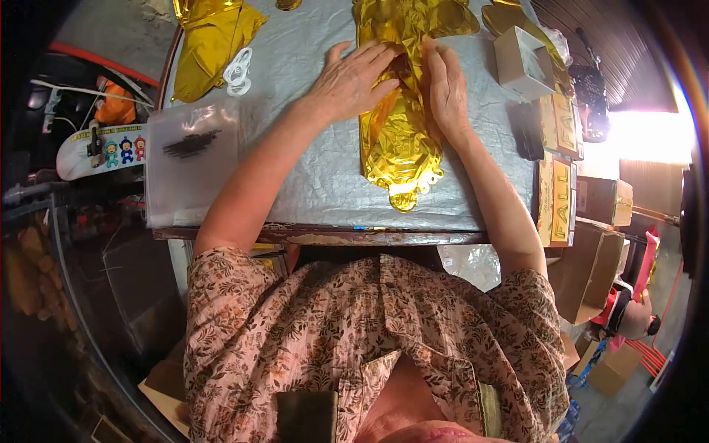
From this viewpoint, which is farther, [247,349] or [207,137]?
[207,137]

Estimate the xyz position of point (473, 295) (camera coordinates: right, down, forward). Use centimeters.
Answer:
(19.4, 11.8, 30.7)

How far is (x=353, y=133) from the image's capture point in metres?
0.32

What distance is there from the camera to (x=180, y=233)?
318 millimetres

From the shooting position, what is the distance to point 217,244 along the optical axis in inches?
9.19

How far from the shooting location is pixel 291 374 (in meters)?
0.17

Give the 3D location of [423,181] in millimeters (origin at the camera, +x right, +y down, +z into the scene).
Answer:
(112, -60, 331)

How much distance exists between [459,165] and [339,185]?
19.6 cm

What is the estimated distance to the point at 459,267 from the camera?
115.3 cm

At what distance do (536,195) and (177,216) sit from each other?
665 millimetres

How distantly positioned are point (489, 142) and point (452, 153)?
0.272 ft

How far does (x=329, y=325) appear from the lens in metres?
0.23

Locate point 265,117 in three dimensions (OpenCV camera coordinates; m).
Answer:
(-0.128, -0.158, 0.305)

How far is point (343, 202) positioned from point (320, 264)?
0.13 metres

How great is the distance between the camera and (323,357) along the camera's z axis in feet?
0.63

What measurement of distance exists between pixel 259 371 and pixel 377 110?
0.36m

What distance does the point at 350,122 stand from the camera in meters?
0.32

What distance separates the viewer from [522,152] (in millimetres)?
319

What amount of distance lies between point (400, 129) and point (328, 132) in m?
0.11

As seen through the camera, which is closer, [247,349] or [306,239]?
[247,349]
